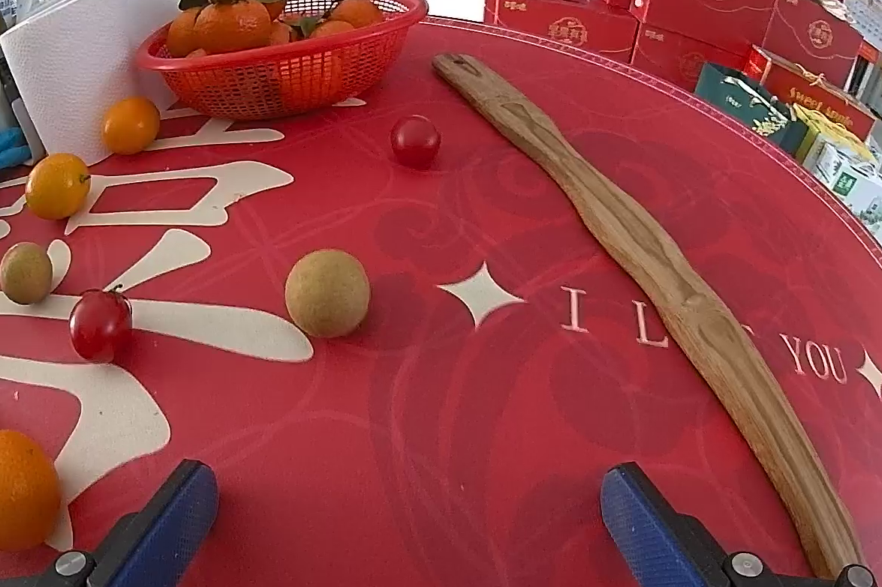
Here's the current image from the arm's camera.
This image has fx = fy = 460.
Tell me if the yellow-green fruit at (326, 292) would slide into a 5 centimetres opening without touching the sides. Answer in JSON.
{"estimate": true}
